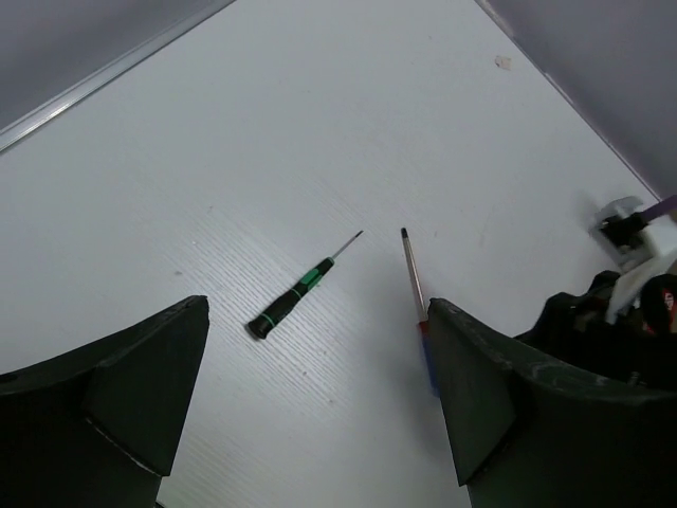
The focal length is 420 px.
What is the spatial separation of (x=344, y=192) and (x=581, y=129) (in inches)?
16.62

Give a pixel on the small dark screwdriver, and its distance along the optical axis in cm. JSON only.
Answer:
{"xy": [302, 287], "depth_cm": 36.7}

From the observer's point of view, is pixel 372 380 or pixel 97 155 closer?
pixel 97 155

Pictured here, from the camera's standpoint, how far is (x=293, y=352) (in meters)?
0.360

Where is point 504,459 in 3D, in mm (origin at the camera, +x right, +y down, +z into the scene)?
(35, 40, 82)

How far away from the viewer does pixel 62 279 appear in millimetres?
307

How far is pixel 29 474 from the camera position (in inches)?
2.57

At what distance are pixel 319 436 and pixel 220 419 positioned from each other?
0.280ft

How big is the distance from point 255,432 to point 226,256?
147 mm

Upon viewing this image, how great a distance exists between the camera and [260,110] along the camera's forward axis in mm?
408

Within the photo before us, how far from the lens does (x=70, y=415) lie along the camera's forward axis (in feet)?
0.238

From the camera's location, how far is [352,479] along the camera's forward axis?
352 millimetres

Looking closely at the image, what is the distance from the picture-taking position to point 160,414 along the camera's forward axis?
0.358 feet

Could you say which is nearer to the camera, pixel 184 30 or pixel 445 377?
pixel 445 377

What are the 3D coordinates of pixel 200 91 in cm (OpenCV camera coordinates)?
(-12.2, -15.6, 38.7)

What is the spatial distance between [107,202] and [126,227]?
25mm

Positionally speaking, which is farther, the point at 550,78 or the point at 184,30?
the point at 550,78

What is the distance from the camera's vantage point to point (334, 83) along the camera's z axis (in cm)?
45.1
